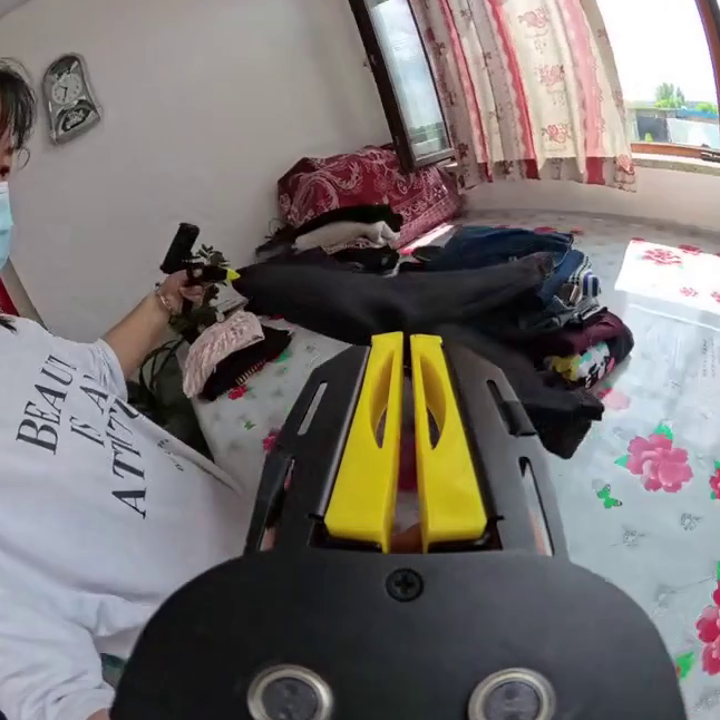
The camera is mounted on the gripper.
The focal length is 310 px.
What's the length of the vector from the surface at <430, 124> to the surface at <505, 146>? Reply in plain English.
Around 2.1 ft.
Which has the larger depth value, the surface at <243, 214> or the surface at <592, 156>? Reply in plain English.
It's the surface at <243, 214>.
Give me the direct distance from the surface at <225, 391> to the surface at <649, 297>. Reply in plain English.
About 6.1 ft, straight-line.
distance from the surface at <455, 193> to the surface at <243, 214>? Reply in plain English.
~5.5 ft
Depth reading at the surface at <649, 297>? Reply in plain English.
Roughly 3.0 ft.
